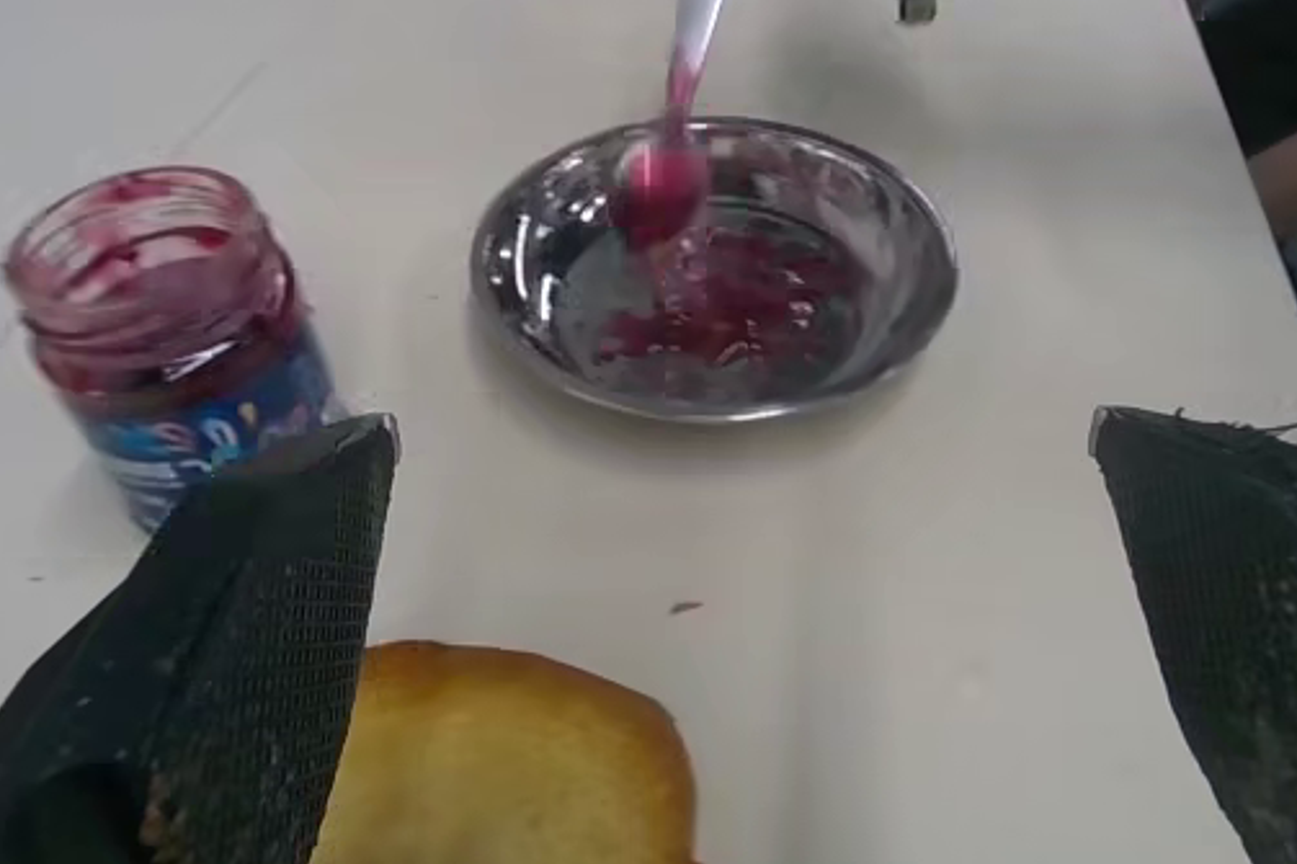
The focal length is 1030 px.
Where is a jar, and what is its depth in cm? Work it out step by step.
Pixel: (153, 284)
Opposite edges: (56, 393), (287, 257)
Size in pixels = √((287 - 56)² + (393 - 257)²) = 268 px
True size ≈ 5.5 cm
Depth = focal length · true size / size in pixels = 1030 · 5.5 / 268 = 21.1 cm
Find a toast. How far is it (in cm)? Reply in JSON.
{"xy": [506, 829], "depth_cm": 18.0}
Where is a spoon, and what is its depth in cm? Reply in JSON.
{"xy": [661, 189], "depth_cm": 30.9}
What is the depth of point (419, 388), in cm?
28.8
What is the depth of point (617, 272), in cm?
31.7
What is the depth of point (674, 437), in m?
0.273
